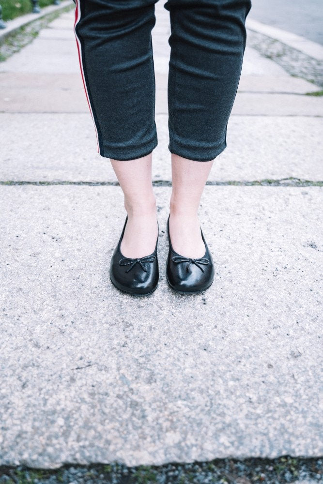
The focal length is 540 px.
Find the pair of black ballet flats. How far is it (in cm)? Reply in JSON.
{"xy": [149, 270], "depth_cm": 101.6}
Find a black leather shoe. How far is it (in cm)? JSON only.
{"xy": [188, 269], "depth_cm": 100.9}
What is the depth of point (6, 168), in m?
1.393
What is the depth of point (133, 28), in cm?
86.8
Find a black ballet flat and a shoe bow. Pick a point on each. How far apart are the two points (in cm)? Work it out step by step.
Black ballet flat: at (134, 271), depth ≈ 100.4 cm
Shoe bow: at (191, 261), depth ≈ 102.4 cm
Offset in the image plane ≈ 10.8 cm
Depth offset = 102.4 - 100.4 = 2.0 cm
Distance = √(offset in the image plane² + depth offset²) = √(10.8² + 2.0²) = 11.0 cm
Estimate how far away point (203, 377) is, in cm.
87.2
